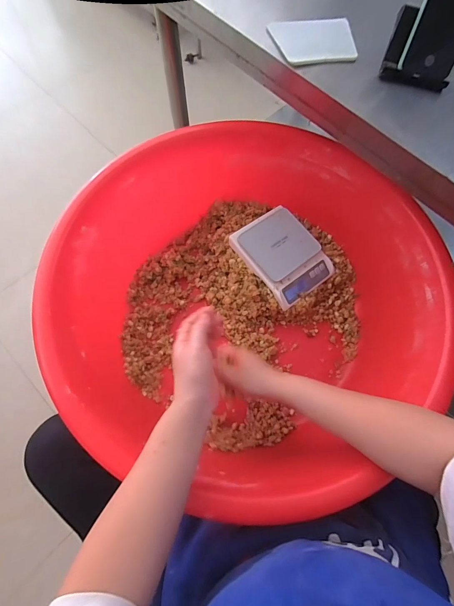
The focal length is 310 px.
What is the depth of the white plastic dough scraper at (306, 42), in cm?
46.6
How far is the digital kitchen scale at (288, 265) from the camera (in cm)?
62.5
